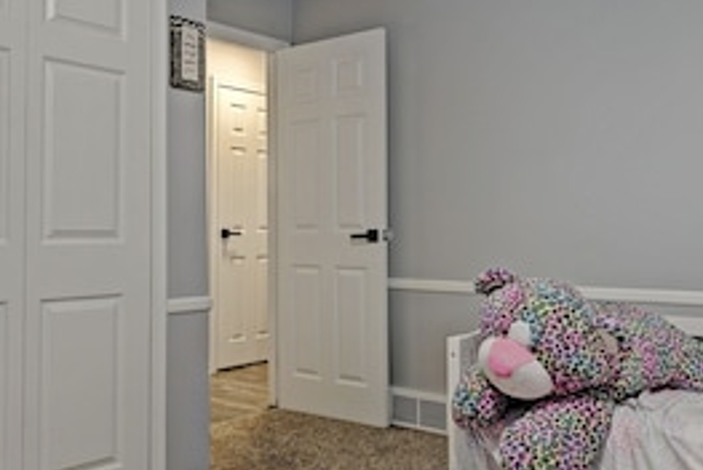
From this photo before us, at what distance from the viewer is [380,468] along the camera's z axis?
3.32 meters

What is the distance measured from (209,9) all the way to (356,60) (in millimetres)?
816

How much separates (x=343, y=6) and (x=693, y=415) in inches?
121

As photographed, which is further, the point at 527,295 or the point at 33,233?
the point at 33,233

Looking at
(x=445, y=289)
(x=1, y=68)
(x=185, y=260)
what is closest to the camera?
(x=1, y=68)

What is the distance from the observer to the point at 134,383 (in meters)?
2.91

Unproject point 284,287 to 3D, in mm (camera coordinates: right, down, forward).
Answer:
(-353, 288, 4483)

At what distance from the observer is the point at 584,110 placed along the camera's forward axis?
11.3 ft

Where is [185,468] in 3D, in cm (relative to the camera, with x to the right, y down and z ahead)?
(-61, 88, 308)

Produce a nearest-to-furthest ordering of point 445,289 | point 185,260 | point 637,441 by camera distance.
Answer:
1. point 637,441
2. point 185,260
3. point 445,289

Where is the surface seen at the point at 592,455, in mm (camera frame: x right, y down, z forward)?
(623, 565, 1994)

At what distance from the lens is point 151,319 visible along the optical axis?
295 cm

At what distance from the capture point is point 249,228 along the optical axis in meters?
6.04

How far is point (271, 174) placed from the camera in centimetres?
454

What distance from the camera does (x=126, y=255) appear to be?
9.43 feet

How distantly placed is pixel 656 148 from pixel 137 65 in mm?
2072

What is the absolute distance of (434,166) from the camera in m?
3.97

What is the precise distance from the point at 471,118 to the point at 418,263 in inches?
30.7

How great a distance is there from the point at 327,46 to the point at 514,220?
1.39 meters

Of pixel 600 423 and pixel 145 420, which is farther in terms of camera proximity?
pixel 145 420

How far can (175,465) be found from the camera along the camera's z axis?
3.05 m

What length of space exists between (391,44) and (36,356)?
2.38m

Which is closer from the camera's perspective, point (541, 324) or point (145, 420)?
point (541, 324)
